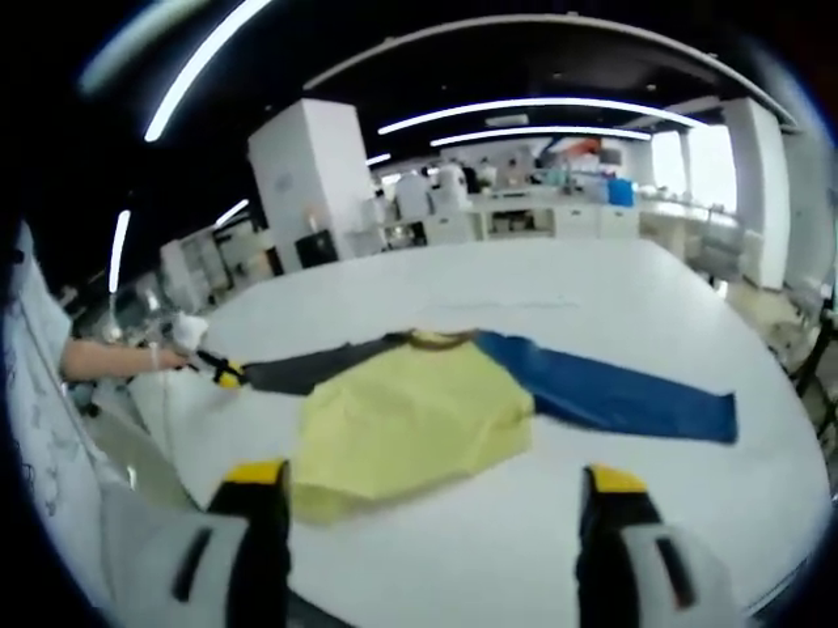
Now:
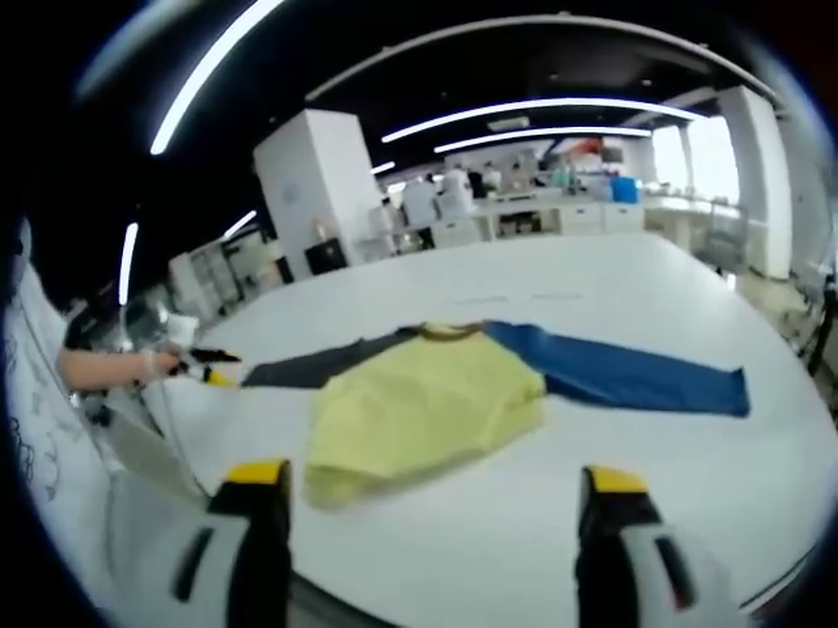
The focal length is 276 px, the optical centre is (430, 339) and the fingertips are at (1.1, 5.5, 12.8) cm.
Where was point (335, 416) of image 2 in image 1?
[320, 429]
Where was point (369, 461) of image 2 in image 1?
[353, 481]
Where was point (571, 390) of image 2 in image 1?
[561, 411]
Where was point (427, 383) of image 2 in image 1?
[414, 397]
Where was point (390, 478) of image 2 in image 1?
[375, 499]
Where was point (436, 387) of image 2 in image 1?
[423, 402]
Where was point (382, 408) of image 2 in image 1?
[368, 423]
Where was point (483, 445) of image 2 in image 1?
[469, 468]
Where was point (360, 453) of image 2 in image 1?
[345, 471]
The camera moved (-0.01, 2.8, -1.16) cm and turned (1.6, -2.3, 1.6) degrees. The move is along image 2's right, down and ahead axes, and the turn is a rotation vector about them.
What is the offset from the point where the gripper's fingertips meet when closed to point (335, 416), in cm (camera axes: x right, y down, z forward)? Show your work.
Match in image 1: (320, 429)
Lens distortion: too large to triangulate
Estimated depth: about 33.5 cm
Right of the camera: about -12.3 cm
Down from the camera: about 10.1 cm
From the fingertips = (right, down, depth) - fingertips = (-12.3, 10.1, 33.5) - (1.1, 5.5, 12.8) = (-13.4, 4.6, 20.7) cm
Is that point where the fingertips would close? no
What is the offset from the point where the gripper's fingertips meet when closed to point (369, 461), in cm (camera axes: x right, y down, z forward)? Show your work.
Match in image 1: (353, 481)
Lens distortion: too large to triangulate
Estimated depth: about 26.4 cm
Right of the camera: about -6.4 cm
Down from the camera: about 12.9 cm
From the fingertips = (right, down, depth) - fingertips = (-6.4, 12.9, 26.4) - (1.1, 5.5, 12.8) = (-7.5, 7.4, 13.6) cm
Is that point where the fingertips would close? no
